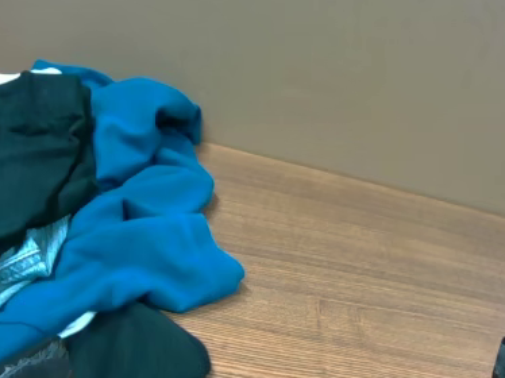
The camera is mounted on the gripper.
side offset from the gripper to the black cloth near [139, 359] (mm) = left by 89
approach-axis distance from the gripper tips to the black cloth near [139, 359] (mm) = 127
